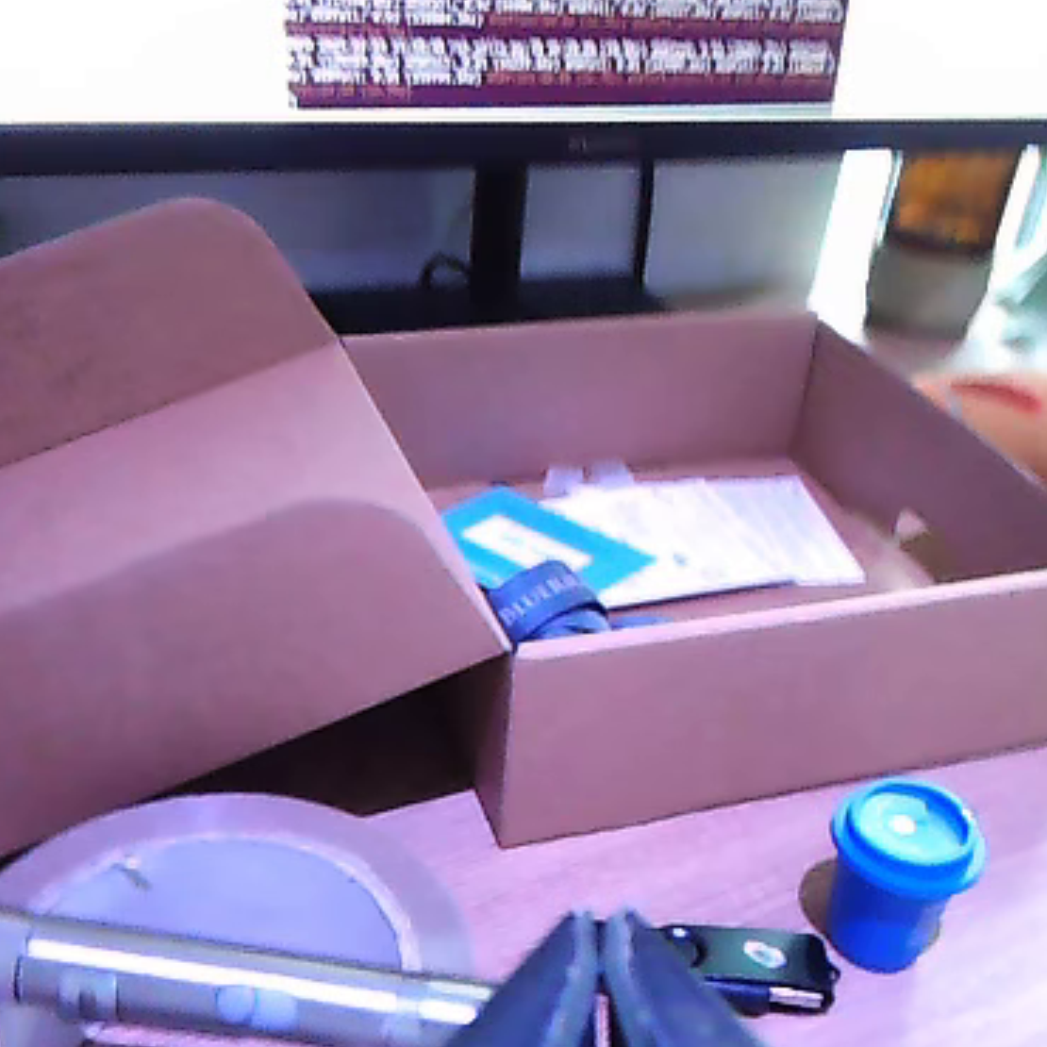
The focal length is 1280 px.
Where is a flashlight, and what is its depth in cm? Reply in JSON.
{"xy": [202, 986], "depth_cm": 23.3}
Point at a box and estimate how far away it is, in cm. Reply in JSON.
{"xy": [822, 672], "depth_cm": 35.7}
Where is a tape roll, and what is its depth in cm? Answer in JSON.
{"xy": [213, 853], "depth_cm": 28.4}
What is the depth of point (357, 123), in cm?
48.9
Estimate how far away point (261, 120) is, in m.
0.475
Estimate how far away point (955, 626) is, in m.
0.366
